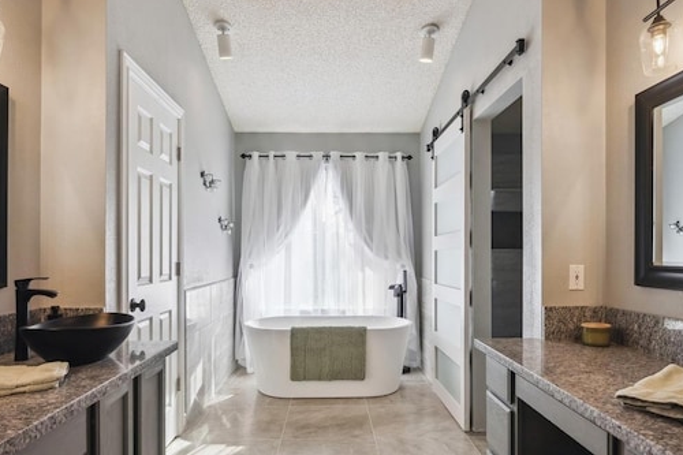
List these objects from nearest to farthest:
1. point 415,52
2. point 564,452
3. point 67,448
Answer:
point 67,448, point 564,452, point 415,52

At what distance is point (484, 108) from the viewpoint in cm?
283

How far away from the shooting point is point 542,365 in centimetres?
158

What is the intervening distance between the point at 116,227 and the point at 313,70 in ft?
7.86

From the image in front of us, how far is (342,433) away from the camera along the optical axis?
116 inches

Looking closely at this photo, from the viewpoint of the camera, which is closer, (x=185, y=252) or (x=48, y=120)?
(x=48, y=120)

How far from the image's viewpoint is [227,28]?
11.0ft

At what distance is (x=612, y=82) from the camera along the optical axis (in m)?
2.05

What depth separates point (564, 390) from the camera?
131 cm

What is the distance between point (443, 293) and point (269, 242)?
201 centimetres

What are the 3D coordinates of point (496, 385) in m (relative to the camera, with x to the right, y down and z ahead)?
(0.66, 0.68, 1.87)

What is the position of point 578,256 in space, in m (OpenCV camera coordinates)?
(1.11, 0.14, 2.06)

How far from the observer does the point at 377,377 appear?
3.73 m

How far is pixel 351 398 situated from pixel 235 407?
3.14ft

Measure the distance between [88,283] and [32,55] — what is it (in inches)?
40.5

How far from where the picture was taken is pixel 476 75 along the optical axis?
3009 millimetres

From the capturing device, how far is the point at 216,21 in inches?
130

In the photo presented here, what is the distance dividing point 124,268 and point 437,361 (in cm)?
269

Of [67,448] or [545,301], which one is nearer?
[67,448]

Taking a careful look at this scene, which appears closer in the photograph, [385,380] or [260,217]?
[385,380]

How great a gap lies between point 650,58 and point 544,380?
122 cm

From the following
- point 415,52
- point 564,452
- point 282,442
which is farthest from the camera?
point 415,52

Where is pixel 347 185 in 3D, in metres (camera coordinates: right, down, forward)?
(0.06, -0.46, 4.85)
